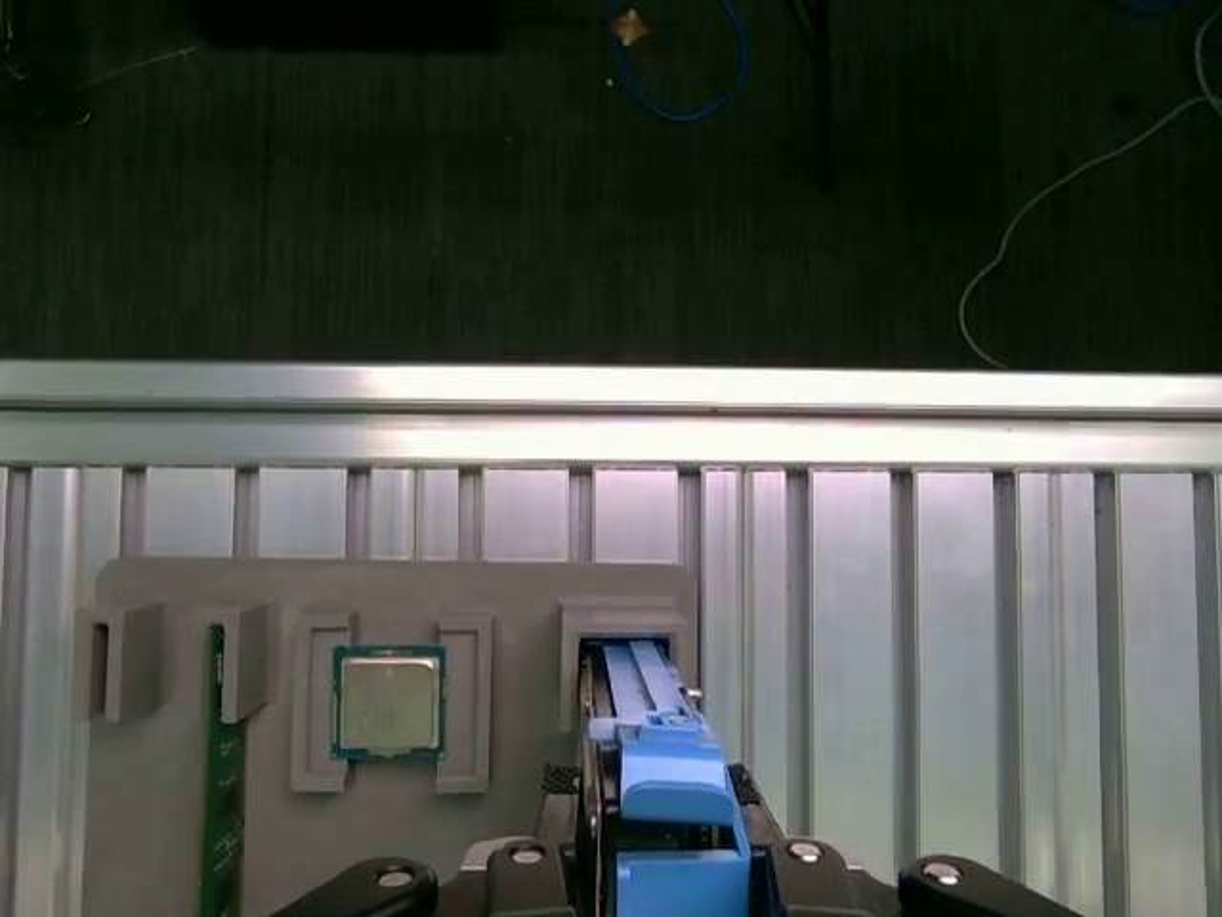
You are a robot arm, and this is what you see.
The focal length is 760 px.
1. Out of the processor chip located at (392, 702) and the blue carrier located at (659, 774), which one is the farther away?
processor chip
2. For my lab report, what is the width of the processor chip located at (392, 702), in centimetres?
3.6
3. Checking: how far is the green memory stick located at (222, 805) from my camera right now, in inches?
9.5
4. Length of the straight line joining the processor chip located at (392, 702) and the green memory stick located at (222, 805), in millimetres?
62
